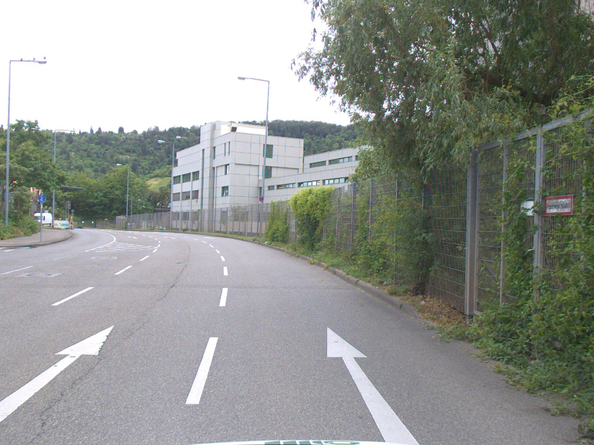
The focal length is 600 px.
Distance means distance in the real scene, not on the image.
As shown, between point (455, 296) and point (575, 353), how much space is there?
484 centimetres

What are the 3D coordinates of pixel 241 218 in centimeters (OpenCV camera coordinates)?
(-474, -34, 5104)

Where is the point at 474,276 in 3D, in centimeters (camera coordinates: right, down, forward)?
(269, 79, 918)

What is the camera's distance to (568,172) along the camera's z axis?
663 centimetres

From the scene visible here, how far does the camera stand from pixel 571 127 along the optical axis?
6.15 m

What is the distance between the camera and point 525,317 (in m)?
7.56

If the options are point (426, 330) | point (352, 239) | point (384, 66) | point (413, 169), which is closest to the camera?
point (426, 330)

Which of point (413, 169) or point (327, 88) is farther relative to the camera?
point (413, 169)

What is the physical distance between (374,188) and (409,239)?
450 cm

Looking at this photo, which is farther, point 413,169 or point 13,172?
point 13,172

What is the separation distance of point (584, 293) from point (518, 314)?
1.48m

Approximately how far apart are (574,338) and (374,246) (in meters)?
9.54

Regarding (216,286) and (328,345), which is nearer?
(328,345)

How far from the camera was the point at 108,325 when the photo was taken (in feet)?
28.8

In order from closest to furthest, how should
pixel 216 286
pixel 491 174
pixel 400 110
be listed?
pixel 491 174 < pixel 400 110 < pixel 216 286

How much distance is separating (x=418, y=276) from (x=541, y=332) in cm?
490

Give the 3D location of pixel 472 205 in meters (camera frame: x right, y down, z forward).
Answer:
(2.69, -0.25, 9.27)

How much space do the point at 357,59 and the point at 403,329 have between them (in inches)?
158

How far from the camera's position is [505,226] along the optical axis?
8.22 meters

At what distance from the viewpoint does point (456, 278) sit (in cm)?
1013

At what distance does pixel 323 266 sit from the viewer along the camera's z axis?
20.4 m

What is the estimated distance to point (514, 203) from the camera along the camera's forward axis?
25.4ft

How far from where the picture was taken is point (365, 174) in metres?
18.9
